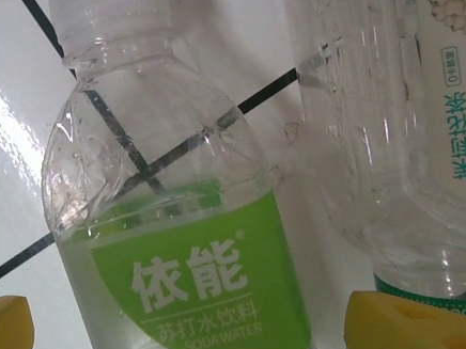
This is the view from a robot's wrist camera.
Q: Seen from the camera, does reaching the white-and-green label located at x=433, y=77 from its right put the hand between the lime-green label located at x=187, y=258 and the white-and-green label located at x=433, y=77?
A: no
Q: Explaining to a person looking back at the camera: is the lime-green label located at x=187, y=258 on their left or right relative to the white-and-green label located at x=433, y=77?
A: right
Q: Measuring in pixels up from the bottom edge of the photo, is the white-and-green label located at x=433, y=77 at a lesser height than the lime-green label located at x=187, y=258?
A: no
